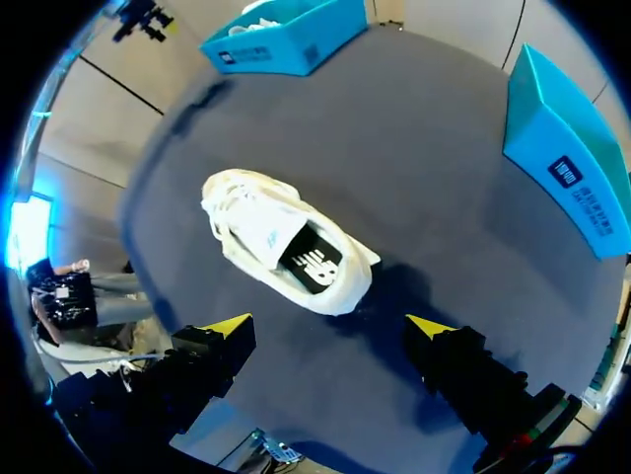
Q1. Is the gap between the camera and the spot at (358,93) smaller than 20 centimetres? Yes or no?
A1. no

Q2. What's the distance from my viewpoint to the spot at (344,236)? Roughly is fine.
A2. Estimated at 18 centimetres.

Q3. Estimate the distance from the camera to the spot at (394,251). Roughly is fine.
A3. Somewhere near 26 centimetres.

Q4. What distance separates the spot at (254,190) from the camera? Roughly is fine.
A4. About 20 centimetres from the camera.

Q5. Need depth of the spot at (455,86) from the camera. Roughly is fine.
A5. It's 26 centimetres away.

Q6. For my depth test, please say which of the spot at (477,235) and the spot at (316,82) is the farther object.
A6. The spot at (316,82), I'd say.

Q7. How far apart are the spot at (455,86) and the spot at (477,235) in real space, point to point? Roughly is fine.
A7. Around 30 centimetres, point to point.

